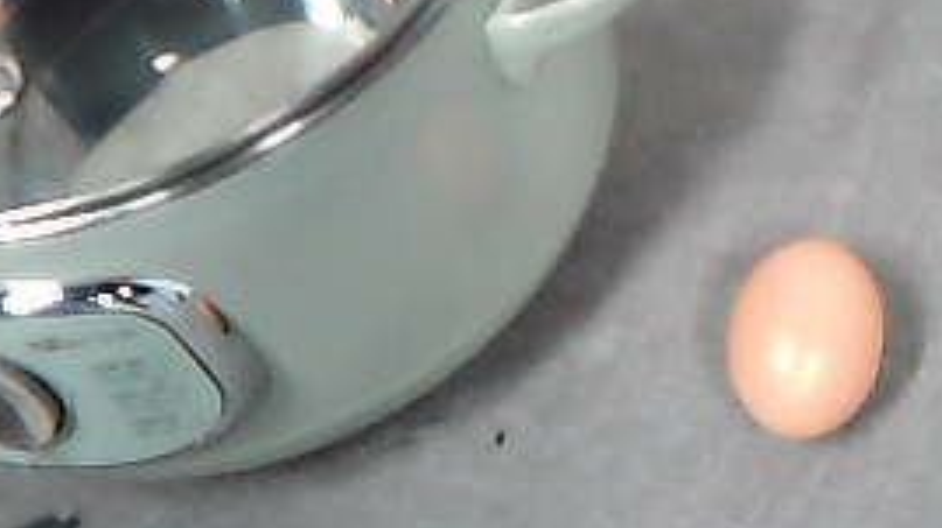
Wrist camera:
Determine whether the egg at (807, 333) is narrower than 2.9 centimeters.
no
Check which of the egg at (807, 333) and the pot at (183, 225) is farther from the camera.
The egg, I'd say.
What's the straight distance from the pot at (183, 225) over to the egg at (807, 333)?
That's roughly 6.4 inches.
